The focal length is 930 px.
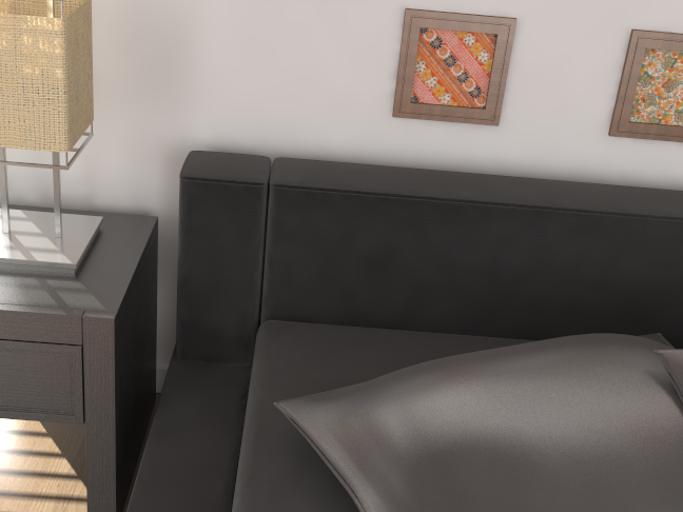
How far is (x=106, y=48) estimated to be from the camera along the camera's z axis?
169 centimetres

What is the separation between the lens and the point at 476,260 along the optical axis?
168 centimetres

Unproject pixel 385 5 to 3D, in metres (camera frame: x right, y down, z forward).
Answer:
(0.08, -0.45, 1.67)

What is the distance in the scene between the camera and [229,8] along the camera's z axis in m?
1.66

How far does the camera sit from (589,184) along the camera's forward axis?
174cm

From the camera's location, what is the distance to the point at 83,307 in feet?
4.76

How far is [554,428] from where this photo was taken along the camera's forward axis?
124cm

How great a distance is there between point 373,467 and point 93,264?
2.10 feet

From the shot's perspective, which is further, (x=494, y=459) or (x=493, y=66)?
(x=493, y=66)

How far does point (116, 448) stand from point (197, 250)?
0.37 meters

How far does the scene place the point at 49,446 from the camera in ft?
5.91

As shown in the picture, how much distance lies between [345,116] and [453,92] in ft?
0.68

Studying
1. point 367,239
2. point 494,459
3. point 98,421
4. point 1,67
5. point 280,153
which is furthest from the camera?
point 280,153

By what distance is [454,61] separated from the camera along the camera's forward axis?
1708mm

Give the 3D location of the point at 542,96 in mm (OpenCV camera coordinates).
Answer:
(373, -297, 1741)

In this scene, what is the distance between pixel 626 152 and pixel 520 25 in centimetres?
33

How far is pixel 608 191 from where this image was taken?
170 centimetres

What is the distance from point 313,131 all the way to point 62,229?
494 millimetres

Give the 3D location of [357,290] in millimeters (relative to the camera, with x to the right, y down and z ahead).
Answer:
(30, 62, 1700)

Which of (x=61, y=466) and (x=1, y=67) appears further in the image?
(x=61, y=466)

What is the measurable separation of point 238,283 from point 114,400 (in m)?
0.32

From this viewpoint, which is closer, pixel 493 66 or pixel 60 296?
pixel 60 296

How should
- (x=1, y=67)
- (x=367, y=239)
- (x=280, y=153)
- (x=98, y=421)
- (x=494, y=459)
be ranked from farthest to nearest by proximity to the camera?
(x=280, y=153), (x=367, y=239), (x=98, y=421), (x=1, y=67), (x=494, y=459)
